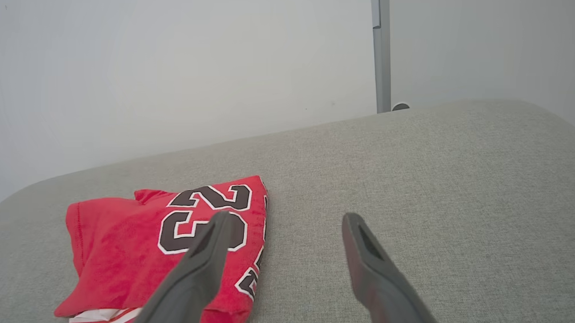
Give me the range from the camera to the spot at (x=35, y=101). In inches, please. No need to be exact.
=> 29 inches
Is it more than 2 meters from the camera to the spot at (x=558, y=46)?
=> No
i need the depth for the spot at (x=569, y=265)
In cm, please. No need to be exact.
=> 21 centimeters
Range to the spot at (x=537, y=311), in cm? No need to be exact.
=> 20 centimeters
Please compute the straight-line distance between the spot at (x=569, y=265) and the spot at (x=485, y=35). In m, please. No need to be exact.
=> 0.63 meters
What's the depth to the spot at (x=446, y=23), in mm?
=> 652 millimeters
